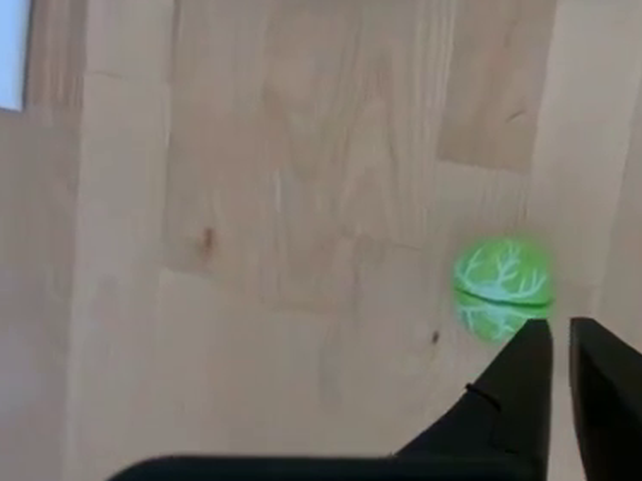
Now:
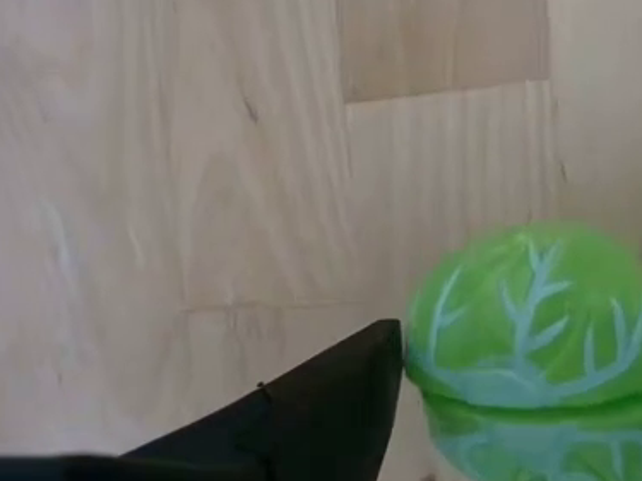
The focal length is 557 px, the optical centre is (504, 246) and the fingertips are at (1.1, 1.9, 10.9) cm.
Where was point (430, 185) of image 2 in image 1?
[466, 205]
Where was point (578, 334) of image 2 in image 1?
[520, 278]
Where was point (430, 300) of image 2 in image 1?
[469, 256]
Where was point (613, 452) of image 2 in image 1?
[523, 321]
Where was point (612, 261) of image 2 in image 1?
[537, 252]
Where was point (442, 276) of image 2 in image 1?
[473, 248]
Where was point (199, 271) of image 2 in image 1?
[346, 218]
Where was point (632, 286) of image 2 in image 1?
[542, 265]
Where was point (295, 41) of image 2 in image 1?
[420, 127]
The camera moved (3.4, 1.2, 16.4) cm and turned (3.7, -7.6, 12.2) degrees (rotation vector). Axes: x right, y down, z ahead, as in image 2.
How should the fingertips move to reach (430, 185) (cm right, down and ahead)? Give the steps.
In image 1: (466, 205)
Lens distortion: small
Without the rotation = (466, 205) rotated by (-3.7, 7.6, -12.2) degrees = (535, 242)
Parallax in x = 535 - 430 = 105 px
Pixels from centre = 535 - 504 = 31 px
Depth = (focal length * move right - pixels from centre * move ahead) / parallax = (557 * 3.4 - 31 * 16.4) / 105 = (1893.8 - 508.4) / 105 = 1385.4 / 105 = 13.2 cm
Right of the camera = (x - centre x) * depth / focal length = (430 - 504) * 13.2 / 557 = -1.8 cm
Down from the camera = (y - centre y) * depth / focal length = (185 - 246) * 13.2 / 557 = -1.4 cm
From the fingertips = (right, down, depth) - fingertips = (-1.8, -1.4, 13.2) - (1.1, 1.9, 10.9) = (-2.9, -3.3, 2.3) cm
Between the fingers? no
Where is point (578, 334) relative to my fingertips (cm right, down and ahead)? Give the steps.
In image 1: (520, 278)
Lens distortion: small
Without the rotation = (520, 278) rotated by (-3.7, 7.6, -12.2) degrees = (605, 303)
Parallax in y = 303 - 334 = -31 px
Pixels from centre = 303 - 246 = 57 px
Depth = (focal length * move down - pixels from centre * move ahead) / parallax = (557 * 1.2 - 57 * 16.4) / (-31) = (668.4 - 934.8) / (-31) = -266.4 / (-31) = 8.6 cm
Right of the camera = (x - centre x) * depth / focal length = (578 - 504) * 8.6 / 557 = 1.1 cm
Down from the camera = (y - centre y) * depth / focal length = (334 - 246) * 8.6 / 557 = 1.4 cm
From the fingertips = (right, down, depth) - fingertips = (1.1, 1.4, 8.6) - (1.1, 1.9, 10.9) = (0.0, -0.5, -2.3) cm
Between the fingers? maybe
